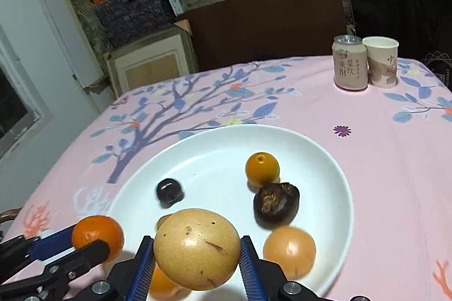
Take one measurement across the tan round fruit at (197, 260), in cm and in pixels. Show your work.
Physical span ≈ 3.9 cm
Endpoints: (197, 208), (197, 291)
Apparent span = 291 - 208 = 83 px
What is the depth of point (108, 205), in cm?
34.2
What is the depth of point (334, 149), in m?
0.269
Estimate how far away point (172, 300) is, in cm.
19.9
